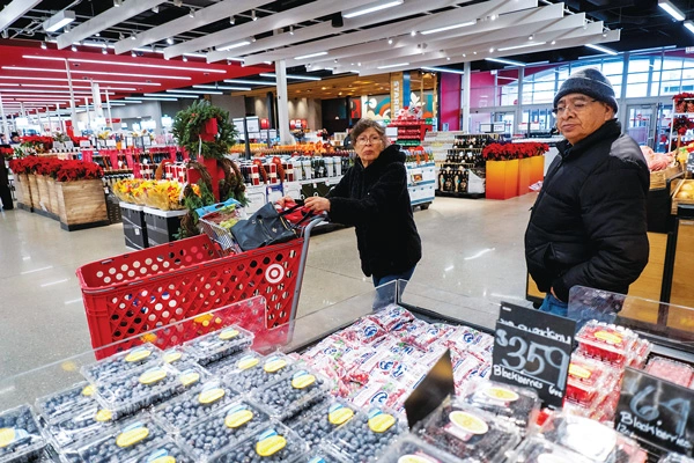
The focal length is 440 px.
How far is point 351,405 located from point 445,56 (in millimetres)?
16161

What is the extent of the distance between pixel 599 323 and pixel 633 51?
22.8 m

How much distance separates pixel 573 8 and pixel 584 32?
758 millimetres

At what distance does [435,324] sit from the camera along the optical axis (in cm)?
190

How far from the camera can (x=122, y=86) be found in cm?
2180

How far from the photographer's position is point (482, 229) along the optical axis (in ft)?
23.7

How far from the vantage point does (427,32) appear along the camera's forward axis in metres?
11.9

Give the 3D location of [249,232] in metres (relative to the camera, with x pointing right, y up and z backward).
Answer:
(-0.51, 0.00, -2.28)

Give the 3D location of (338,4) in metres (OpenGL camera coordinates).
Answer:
(-0.18, 4.65, -9.01)

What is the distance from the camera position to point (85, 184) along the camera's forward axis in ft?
26.7

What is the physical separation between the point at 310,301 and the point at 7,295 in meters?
3.24

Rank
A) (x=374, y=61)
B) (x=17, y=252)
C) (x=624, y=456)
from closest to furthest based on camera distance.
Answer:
(x=624, y=456)
(x=17, y=252)
(x=374, y=61)

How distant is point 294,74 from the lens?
2056 centimetres

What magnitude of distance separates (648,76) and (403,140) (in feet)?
55.4

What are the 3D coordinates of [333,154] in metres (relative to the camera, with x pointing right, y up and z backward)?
(-0.29, 1.70, -9.73)

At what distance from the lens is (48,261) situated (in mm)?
5969

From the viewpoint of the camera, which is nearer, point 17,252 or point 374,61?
point 17,252

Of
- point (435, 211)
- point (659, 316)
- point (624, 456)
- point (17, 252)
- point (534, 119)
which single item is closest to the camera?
point (624, 456)

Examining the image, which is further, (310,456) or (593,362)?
(593,362)

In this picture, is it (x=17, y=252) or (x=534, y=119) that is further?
(x=534, y=119)

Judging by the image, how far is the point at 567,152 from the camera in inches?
69.4

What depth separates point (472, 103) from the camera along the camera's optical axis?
24.9 meters

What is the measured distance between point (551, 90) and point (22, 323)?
81.2 ft
